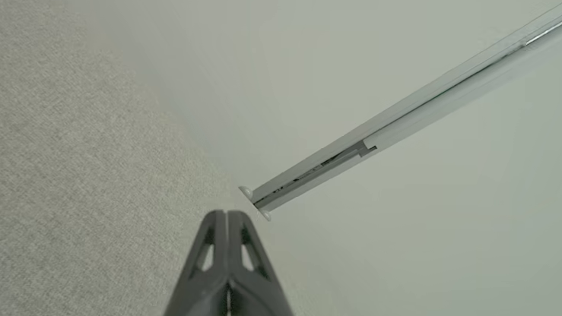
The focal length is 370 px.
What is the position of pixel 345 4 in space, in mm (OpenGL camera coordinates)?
(109, 260, -678)

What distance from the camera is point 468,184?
32.50 inches

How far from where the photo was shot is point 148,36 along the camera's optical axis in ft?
2.260

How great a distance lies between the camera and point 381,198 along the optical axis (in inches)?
33.02

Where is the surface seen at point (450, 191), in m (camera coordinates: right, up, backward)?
(0.360, -0.073, -0.831)

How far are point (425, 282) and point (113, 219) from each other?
904 mm

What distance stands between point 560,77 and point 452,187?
0.269 meters

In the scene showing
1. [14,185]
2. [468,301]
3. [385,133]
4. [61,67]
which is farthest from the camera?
[468,301]

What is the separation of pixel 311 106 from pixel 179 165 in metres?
0.459

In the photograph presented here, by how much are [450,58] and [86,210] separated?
2.278ft

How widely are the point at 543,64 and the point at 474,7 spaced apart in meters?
0.170

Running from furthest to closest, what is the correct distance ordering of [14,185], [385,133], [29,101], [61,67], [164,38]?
[385,133], [164,38], [61,67], [29,101], [14,185]

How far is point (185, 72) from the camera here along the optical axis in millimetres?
717

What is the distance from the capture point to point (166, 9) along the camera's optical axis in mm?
671

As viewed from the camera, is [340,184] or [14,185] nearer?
[14,185]

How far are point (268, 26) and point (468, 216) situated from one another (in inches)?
23.23

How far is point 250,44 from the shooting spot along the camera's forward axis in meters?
0.700

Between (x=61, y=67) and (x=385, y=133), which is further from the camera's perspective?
(x=385, y=133)

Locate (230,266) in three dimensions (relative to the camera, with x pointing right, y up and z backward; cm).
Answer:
(-1.1, -2.5, -8.2)

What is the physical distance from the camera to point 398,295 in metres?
0.963

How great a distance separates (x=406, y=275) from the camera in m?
0.933

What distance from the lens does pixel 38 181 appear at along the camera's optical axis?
0.186m

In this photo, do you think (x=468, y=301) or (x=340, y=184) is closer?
(x=340, y=184)
